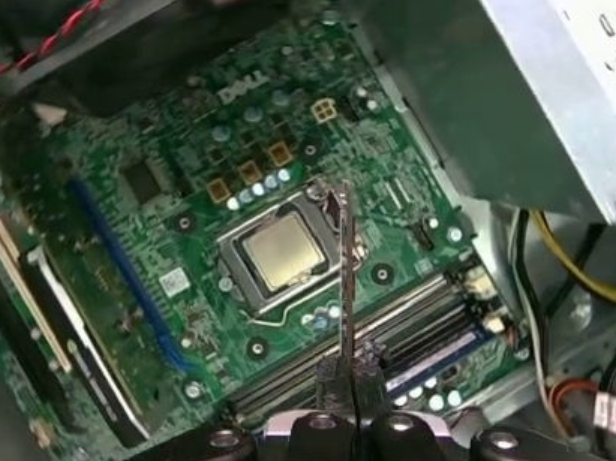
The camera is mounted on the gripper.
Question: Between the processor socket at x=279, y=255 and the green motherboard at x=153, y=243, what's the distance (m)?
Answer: 0.066 meters

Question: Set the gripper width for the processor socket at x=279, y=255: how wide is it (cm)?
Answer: Somewhere near 5.5 centimeters.

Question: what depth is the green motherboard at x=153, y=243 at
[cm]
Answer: 30.7 centimeters.

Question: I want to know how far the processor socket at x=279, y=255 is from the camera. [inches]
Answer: About 12.0 inches from the camera.

